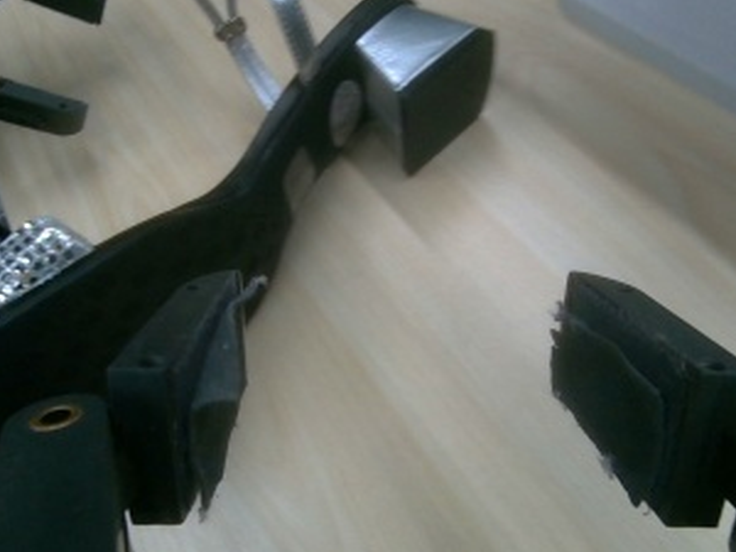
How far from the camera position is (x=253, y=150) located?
0.625 ft

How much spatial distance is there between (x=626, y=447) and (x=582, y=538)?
120 millimetres

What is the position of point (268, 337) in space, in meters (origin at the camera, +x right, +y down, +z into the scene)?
(-0.043, 0.026, 0.230)

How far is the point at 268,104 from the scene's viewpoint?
264 millimetres

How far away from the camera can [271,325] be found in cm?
23.2

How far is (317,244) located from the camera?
0.24m

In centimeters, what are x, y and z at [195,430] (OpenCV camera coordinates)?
(-2.3, 2.1, 7.1)

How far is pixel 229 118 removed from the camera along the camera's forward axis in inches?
11.31

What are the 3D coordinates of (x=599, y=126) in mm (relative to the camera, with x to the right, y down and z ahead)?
(102, -66, 236)

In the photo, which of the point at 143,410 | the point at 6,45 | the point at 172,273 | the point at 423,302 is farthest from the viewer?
the point at 6,45

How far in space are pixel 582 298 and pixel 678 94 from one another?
19.2cm

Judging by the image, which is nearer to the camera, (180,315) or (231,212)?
(180,315)

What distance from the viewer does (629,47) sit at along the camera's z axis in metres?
0.25

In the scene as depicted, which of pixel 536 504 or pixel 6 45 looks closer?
pixel 536 504

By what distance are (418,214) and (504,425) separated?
0.315 feet

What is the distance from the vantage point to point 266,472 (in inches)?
8.15

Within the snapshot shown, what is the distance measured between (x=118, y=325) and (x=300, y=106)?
101 millimetres

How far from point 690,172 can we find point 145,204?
0.833 feet

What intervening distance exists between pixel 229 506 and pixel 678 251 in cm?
19.8

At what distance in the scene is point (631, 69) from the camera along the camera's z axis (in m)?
0.24

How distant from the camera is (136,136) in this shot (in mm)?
298

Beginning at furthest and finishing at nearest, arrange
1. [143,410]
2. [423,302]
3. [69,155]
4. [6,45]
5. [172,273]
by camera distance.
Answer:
[6,45], [69,155], [423,302], [172,273], [143,410]
